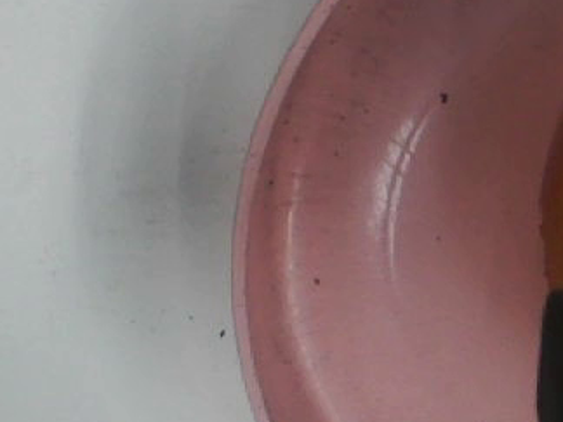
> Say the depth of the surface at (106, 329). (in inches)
I'd estimate 8.5in.
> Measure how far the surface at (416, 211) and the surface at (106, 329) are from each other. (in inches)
Somewhere around 3.2in.
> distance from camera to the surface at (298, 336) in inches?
Depth: 8.6in.
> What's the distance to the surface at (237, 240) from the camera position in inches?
Depth: 8.1in.
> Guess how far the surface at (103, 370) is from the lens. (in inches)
The camera is 8.6in from the surface at (103, 370).
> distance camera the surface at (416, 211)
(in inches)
8.7in or so.
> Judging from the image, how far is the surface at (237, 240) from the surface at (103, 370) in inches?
About 1.9in apart.
